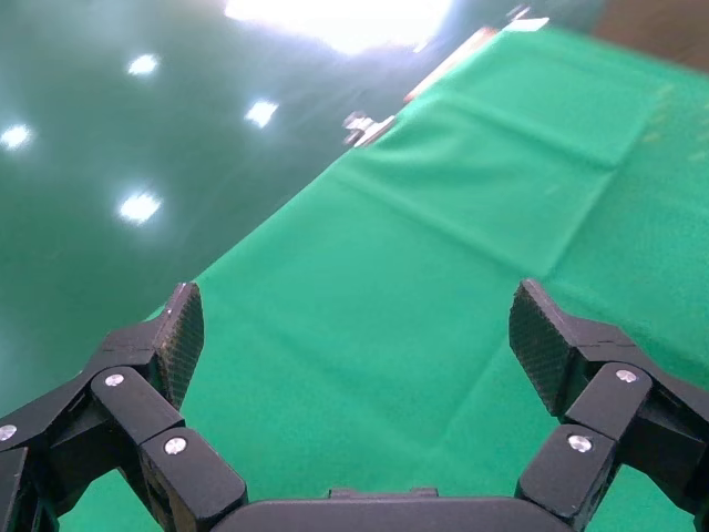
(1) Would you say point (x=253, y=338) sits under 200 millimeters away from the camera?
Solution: no
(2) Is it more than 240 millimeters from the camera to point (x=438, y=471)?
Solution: yes
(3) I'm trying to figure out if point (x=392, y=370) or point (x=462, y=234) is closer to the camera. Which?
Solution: point (x=392, y=370)
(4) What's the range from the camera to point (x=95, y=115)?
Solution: 663 millimeters
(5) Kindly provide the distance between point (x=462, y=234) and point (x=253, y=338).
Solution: 297 millimeters
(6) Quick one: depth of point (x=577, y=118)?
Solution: 806 millimeters
